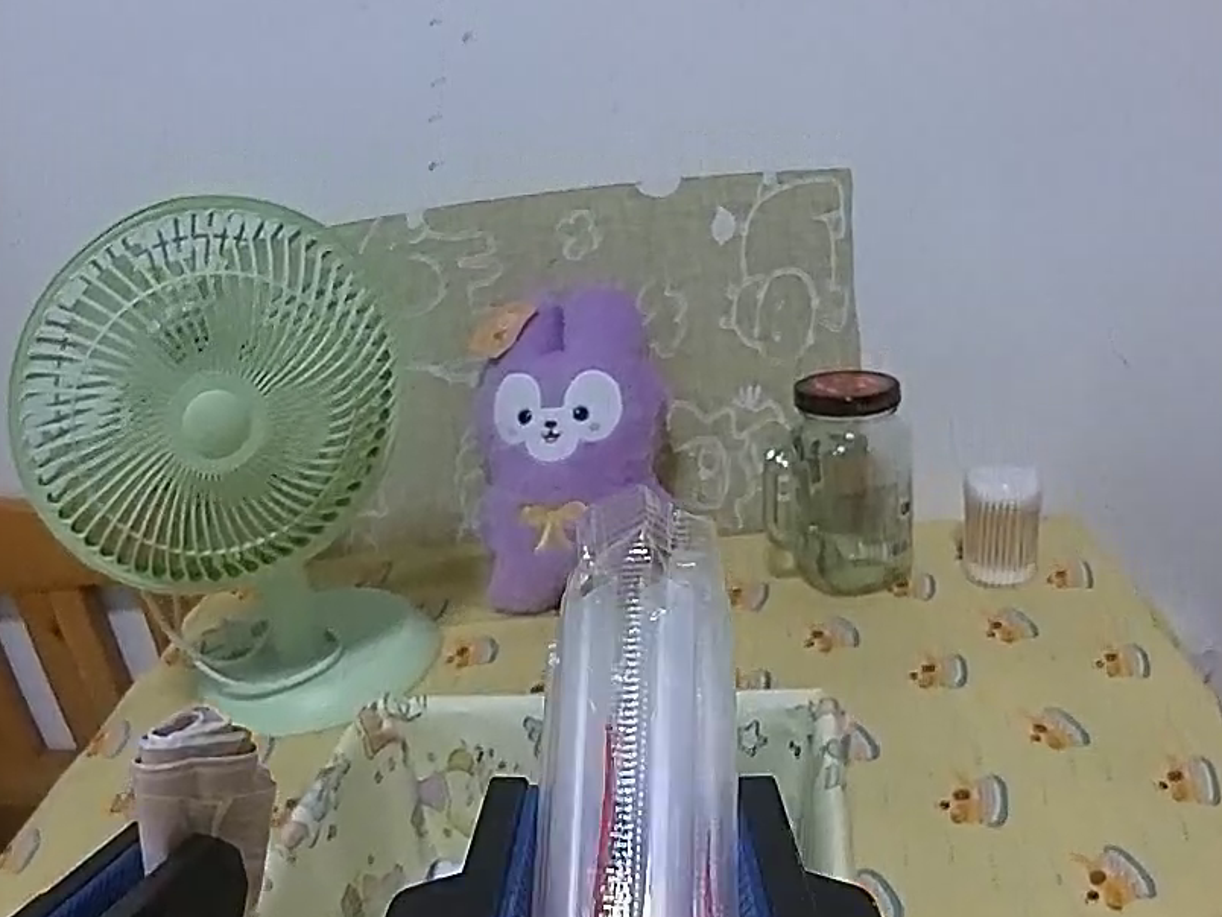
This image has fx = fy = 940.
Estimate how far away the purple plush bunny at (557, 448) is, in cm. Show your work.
Actual size ≈ 12.0 cm
Opposite edges: (483, 452), (657, 443)
Size in pixels = √((657 − 483)² + (452 − 443)²) = 174 px
Distance = focal length × actual size ÷ size in pixels = 940 × 12.0 ÷ 174 = 64.8 cm
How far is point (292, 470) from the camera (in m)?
0.466
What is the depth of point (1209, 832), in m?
0.369
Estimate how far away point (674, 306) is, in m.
0.667
